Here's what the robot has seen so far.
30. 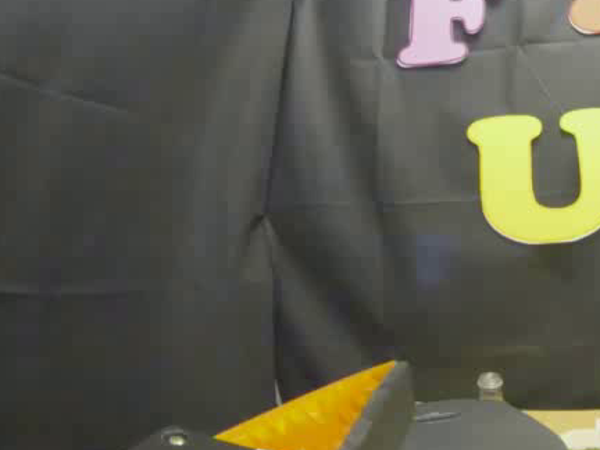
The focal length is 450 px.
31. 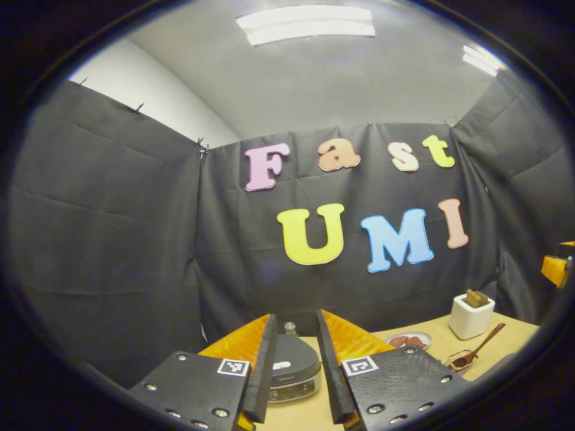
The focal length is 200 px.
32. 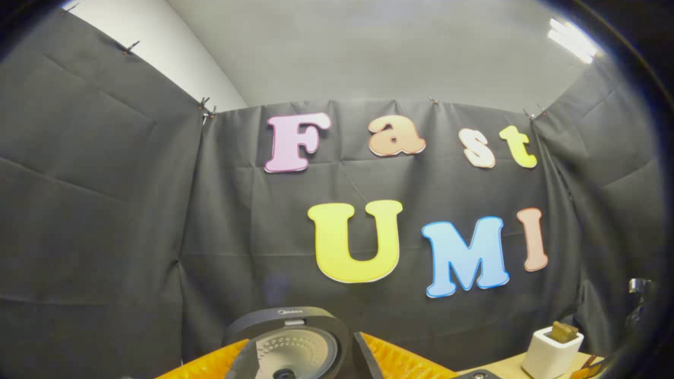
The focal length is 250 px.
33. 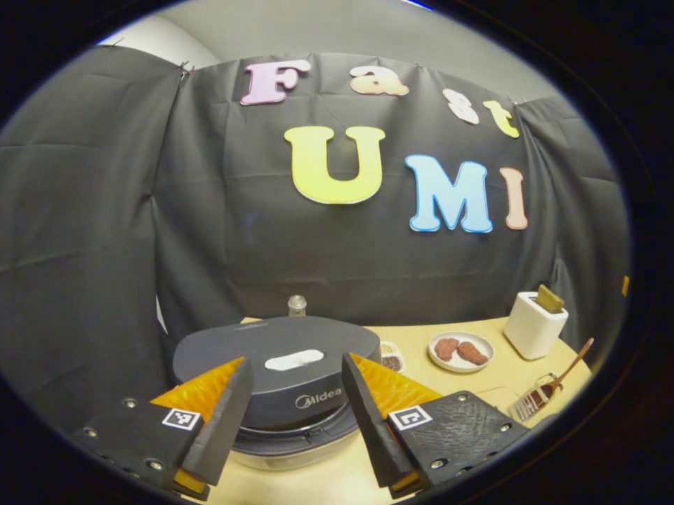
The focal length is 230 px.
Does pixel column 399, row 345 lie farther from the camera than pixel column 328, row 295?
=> no
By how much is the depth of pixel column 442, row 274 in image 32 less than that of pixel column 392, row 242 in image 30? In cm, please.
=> 30.4 centimeters
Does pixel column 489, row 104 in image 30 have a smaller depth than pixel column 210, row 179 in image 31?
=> yes
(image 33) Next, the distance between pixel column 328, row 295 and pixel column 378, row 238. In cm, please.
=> 26.7 centimeters
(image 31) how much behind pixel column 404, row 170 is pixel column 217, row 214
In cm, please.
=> 22.9 centimeters
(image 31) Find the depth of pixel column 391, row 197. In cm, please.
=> 89.4 centimeters
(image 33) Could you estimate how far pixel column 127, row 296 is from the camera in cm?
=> 50.1 centimeters
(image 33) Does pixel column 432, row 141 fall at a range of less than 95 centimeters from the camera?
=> yes
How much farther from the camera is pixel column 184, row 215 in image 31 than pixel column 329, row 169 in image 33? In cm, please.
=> 37.3 centimeters
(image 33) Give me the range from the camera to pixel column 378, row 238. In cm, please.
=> 71.2 centimeters
